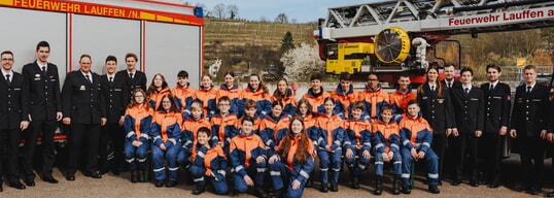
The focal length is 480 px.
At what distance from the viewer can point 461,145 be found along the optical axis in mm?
6530

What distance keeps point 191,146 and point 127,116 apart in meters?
1.03

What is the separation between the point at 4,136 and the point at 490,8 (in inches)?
337

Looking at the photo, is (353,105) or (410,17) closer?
(353,105)

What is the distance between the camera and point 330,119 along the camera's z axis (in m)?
6.30

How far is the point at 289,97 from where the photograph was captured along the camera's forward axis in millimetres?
6822

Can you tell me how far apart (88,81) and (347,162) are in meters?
3.70

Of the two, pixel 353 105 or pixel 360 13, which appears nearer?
pixel 353 105

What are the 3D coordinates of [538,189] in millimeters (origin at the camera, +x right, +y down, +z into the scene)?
(3255, 1123, 5944)

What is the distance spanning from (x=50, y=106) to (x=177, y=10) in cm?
271

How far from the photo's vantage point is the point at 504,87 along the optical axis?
20.7 feet

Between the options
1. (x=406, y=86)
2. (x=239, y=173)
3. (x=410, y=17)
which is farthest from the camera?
(x=410, y=17)

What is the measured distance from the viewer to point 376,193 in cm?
589

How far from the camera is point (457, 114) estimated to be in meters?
6.52

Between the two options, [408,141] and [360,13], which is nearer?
[408,141]

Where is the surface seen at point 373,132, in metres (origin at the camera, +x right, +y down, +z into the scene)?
(1.27, 0.44, 6.32)

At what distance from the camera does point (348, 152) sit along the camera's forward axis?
611 cm

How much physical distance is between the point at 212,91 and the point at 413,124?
115 inches

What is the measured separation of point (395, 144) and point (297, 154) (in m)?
1.34

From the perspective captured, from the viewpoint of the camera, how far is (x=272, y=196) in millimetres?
5582

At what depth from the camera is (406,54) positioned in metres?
10.9

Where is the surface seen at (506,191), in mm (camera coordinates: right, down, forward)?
(2931, 1179, 6107)

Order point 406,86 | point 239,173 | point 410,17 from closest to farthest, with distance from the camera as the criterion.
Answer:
point 239,173, point 406,86, point 410,17
